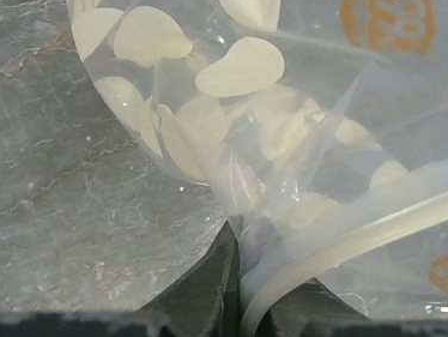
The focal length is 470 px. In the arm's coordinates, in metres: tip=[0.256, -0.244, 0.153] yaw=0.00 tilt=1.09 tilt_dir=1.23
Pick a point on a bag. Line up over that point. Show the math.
Bag: at (297, 41)
Where the gripper would land: (119, 225)
Error right in the picture ≈ 0.133 m
Error up in the picture ≈ 0.137 m
Picture right, in the arm's axes = (cos(yaw), sin(yaw)) = (cos(0.00), sin(0.00)) = (1.000, 0.000)
Picture up, in the arm's axes = (-sin(yaw), cos(yaw)) = (0.000, 1.000)
Move = error right × picture right + error up × picture up = 0.133 × (1.000, 0.000) + 0.137 × (0.000, 1.000) = (0.133, 0.137) m
New position = tip + move = (0.256, -0.244) + (0.133, 0.137) = (0.389, -0.107) m
Distance to move = √(0.133² + 0.137²) = 0.191 m
Lined up before moving (within 0.02 m)? 0.191 ≥ 0.02, so no
